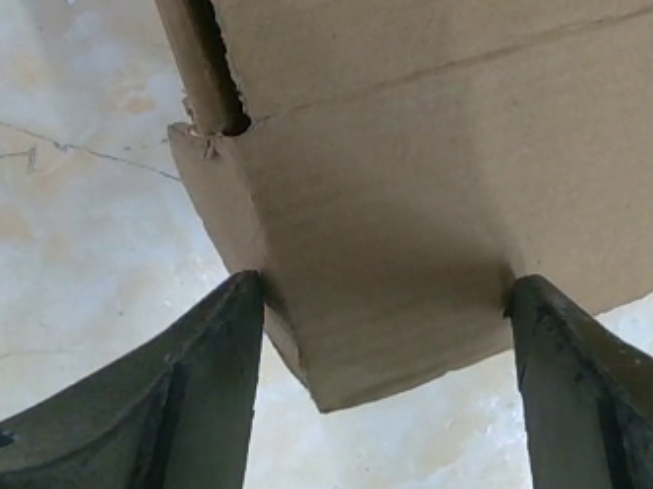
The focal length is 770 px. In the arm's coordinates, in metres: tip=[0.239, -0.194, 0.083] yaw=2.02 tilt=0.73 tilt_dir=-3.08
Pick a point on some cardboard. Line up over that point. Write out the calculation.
Cardboard: pixel (608, 6)
Where the gripper would land: (397, 295)
Gap right in the picture ≈ 0.041 m
Gap up in the picture ≈ 0.055 m
Picture right, in the arm's axes = (cos(yaw), sin(yaw)) = (cos(2.02), sin(2.02)) = (-0.434, 0.901)
Picture up, in the arm's axes = (-sin(yaw), cos(yaw)) = (-0.901, -0.434)
Move = gap right * picture right + gap up * picture up = 0.041 * (-0.434, 0.901) + 0.055 * (-0.901, -0.434) = (-0.067, 0.013) m
Target = tip + move = (0.239, -0.194) + (-0.067, 0.013) = (0.172, -0.181) m
Length of the move = sqrt((-0.067)^2 + 0.013^2) = 0.068 m
Lined up before moving (within 0.02 m)? 0.068 >= 0.02, so no
